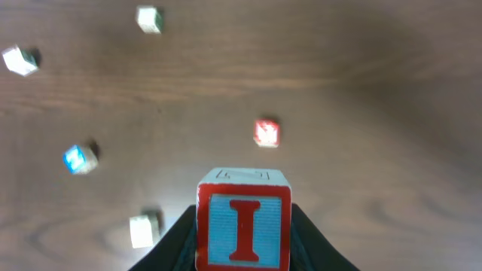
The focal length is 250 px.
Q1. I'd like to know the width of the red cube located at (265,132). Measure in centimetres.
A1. ~3.7 cm

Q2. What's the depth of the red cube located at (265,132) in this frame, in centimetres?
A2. ~36.2 cm

